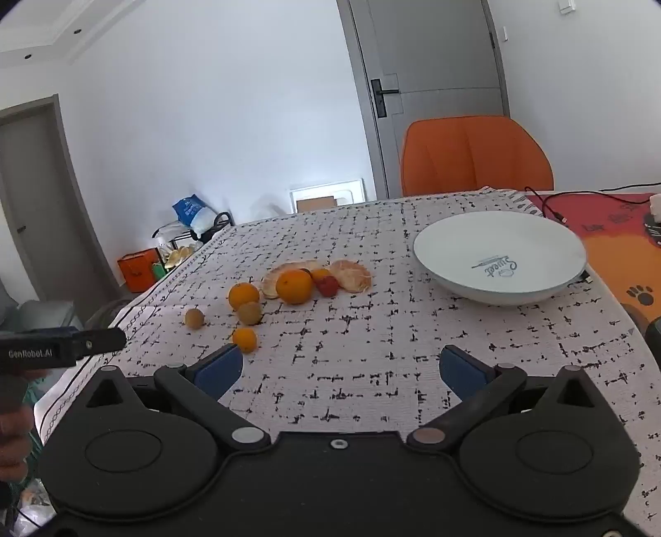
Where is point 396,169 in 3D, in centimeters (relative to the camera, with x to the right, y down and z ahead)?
(34.0, -61.2, 174.9)

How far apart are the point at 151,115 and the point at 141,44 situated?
61.9 cm

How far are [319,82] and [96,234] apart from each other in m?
2.348

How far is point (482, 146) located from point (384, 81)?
1012 mm

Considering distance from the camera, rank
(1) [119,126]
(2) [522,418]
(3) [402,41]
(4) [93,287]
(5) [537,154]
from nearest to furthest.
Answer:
(2) [522,418]
(5) [537,154]
(3) [402,41]
(1) [119,126]
(4) [93,287]

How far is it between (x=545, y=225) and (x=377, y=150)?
1529 millimetres

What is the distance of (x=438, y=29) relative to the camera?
1285mm

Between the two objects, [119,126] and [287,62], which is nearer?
[287,62]

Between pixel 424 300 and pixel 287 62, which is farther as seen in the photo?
pixel 287 62

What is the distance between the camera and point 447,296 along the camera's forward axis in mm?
311

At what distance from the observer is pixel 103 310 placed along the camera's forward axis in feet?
7.168

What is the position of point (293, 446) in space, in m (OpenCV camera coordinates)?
(-0.009, 0.033, 0.052)

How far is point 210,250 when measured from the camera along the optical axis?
1.952 ft

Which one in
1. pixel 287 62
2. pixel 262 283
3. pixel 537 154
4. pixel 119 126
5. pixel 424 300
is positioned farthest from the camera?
pixel 119 126

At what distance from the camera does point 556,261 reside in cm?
29.2

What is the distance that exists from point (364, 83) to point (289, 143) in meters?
0.588

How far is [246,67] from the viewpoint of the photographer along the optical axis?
5.046 feet

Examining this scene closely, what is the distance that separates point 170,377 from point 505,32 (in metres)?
1.922

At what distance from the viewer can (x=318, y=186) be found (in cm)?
186.5

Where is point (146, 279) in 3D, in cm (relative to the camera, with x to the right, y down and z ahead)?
(-163.8, 5.8, 224.8)

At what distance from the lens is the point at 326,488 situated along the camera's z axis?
0.042 m

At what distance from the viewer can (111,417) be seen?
0.163 feet

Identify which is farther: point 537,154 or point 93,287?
point 93,287
